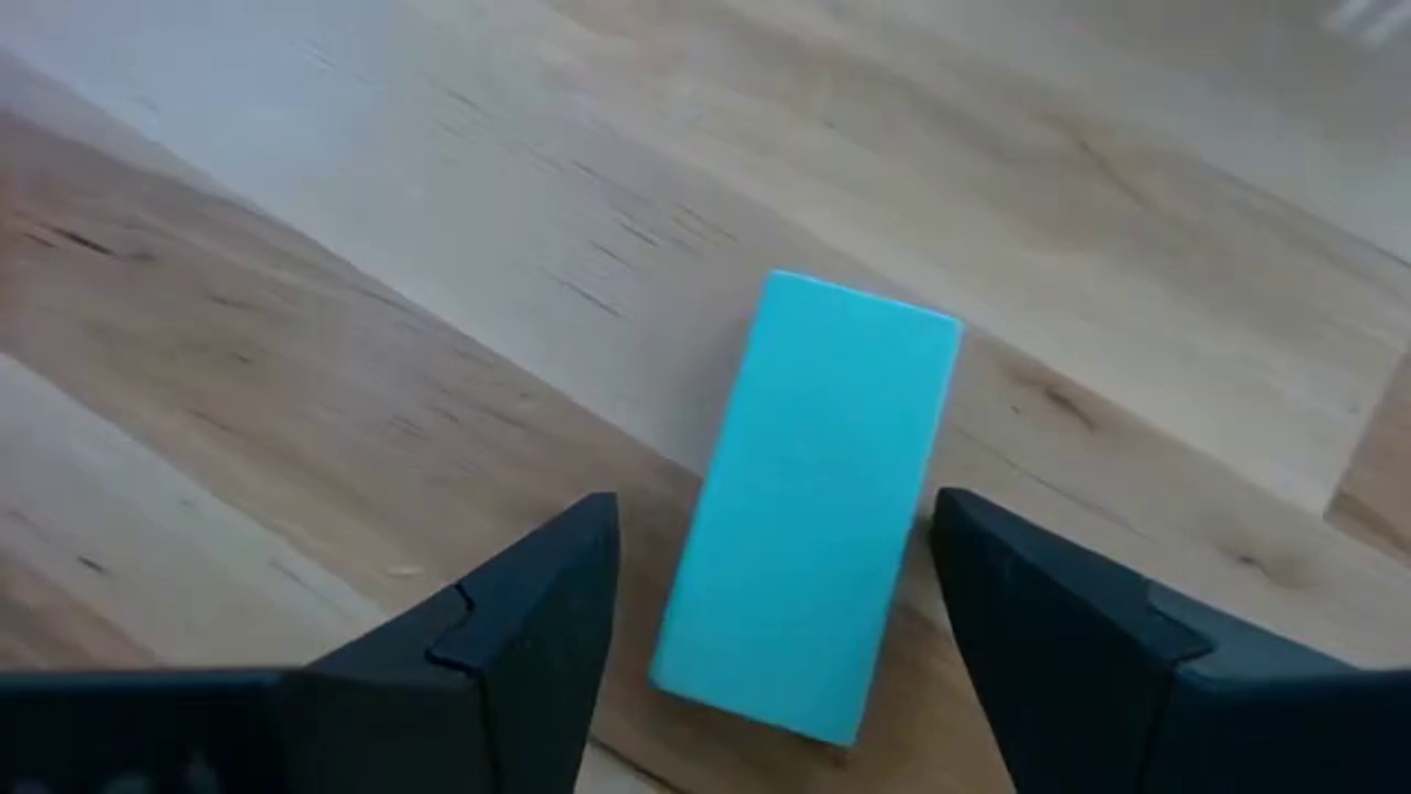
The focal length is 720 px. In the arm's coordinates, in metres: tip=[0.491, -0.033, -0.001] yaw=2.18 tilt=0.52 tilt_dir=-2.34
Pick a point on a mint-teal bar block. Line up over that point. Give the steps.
Mint-teal bar block: at (814, 512)
Spot straight below the gripper: (788, 520)
Offset right in the image ~ 0.004 m
Offset up in the image ~ 0.002 m
Image right, in the arm's axes = (cos(yaw), sin(yaw)) = (cos(2.18), sin(2.18)) = (-0.572, 0.820)
Image up, in the arm's axes = (-sin(yaw), cos(yaw)) = (-0.820, -0.572)
Move = offset right * image right + offset up * image up = 0.004 * (-0.572, 0.820) + 0.002 * (-0.820, -0.572) = (-0.004, 0.002) m
New position = tip + move = (0.491, -0.033) + (-0.004, 0.002) = (0.487, -0.031) m
Distance to move = sqrt((-0.004)**2 + 0.002**2) = 0.004 m
Lined up before moving (within 0.02 m)? 0.004 < 0.02, so yes
